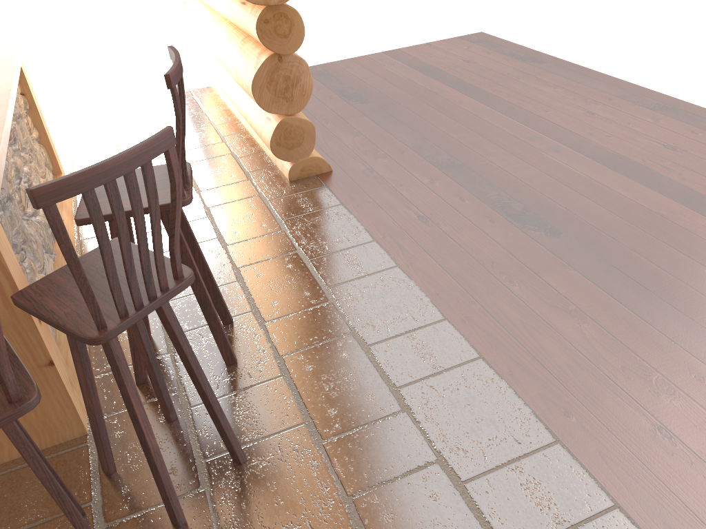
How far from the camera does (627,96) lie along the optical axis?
202 inches

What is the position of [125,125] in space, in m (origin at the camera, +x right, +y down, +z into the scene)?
(-2.07, -1.26, 5.55)

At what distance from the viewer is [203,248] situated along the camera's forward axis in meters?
3.64

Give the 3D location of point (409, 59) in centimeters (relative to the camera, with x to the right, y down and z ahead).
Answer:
(61, -220, 655)

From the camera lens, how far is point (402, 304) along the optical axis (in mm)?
3031

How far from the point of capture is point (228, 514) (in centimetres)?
213

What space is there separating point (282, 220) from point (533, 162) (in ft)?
5.87

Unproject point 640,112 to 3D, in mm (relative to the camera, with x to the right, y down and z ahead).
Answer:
(2264, -1196, 4810)

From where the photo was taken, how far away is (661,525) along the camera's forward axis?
1966 millimetres

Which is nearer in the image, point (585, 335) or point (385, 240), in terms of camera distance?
point (585, 335)

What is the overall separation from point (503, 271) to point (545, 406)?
3.07ft

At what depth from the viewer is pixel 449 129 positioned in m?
4.84

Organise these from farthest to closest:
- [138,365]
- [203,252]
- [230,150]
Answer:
[230,150] > [203,252] > [138,365]

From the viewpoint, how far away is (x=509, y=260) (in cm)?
327

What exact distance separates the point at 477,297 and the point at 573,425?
0.86 m

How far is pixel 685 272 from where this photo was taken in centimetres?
306

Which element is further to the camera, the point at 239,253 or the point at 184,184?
the point at 239,253

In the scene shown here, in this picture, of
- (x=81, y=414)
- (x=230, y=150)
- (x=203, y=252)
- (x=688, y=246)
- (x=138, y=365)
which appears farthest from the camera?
(x=230, y=150)

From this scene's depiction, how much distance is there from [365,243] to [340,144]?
150cm

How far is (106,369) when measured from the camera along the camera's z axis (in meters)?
2.81

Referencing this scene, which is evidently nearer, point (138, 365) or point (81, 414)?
point (81, 414)

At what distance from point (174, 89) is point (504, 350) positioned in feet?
5.65

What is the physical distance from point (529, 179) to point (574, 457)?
7.36 ft
